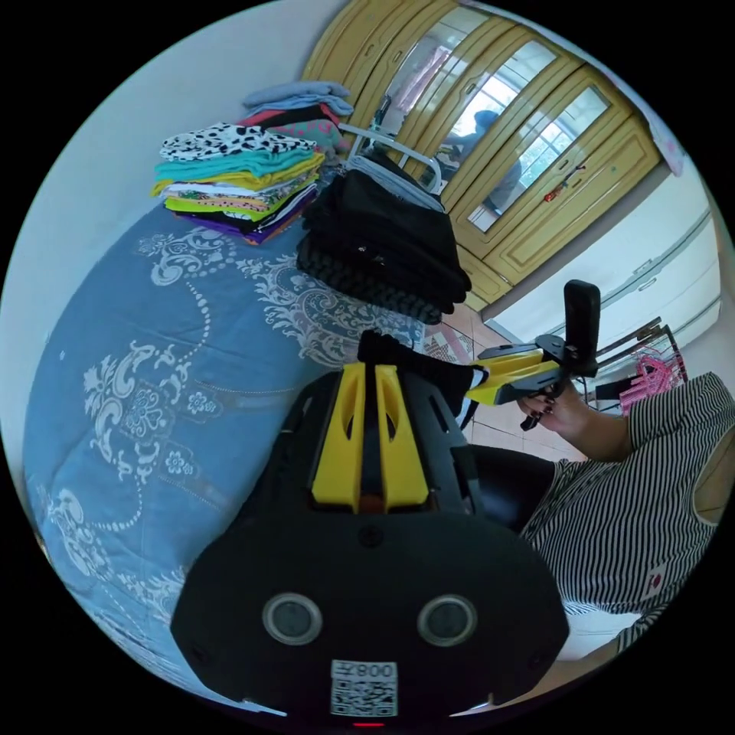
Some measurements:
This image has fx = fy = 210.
Report the depth value at the spot at (233, 336). Round it.
Answer: roughly 34 cm
Can you tell how far the spot at (331, 190) is from the camera? Round it.
Answer: roughly 35 cm
delta depth the spot at (520, 235) vs the spot at (283, 243)? Round it.
Answer: roughly 54 cm
